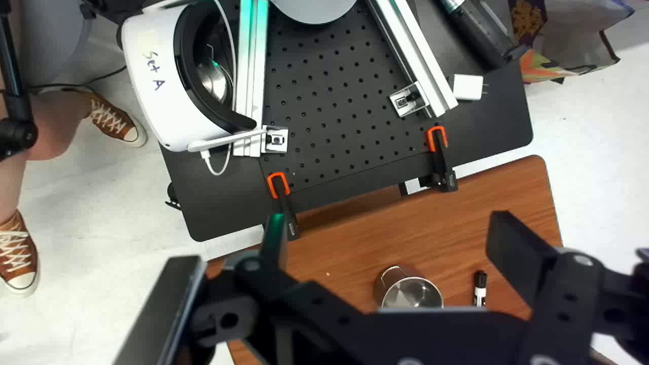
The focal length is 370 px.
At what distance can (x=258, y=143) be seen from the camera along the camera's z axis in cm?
55.8

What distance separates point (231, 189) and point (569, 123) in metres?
1.315

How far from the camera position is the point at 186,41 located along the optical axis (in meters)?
0.428

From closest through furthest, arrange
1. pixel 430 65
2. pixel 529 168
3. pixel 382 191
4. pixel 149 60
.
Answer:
pixel 149 60 < pixel 430 65 < pixel 529 168 < pixel 382 191

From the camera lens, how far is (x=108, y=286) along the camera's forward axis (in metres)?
1.349

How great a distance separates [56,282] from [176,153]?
111.2 cm

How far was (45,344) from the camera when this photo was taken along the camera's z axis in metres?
1.348

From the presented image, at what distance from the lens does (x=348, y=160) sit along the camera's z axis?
0.611 metres

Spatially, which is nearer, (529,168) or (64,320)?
(529,168)

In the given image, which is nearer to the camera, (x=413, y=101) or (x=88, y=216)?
(x=413, y=101)

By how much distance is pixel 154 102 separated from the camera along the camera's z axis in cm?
42.7

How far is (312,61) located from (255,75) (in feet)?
0.324

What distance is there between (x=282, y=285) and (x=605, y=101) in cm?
166.7

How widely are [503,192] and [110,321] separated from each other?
4.592ft

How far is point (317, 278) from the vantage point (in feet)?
2.009

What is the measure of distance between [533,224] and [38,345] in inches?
64.82

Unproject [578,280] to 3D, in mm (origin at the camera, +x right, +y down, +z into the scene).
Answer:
(67, 26, 98)

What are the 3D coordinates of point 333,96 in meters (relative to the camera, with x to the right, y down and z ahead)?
(0.015, -0.140, 0.595)

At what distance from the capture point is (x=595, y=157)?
4.543 feet

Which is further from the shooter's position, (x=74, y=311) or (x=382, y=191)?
(x=74, y=311)

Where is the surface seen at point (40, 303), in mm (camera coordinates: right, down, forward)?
(-1012, 429, 1328)

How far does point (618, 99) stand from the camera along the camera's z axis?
136.9 centimetres

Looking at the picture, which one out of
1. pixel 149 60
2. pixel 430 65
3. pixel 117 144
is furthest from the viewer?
pixel 117 144
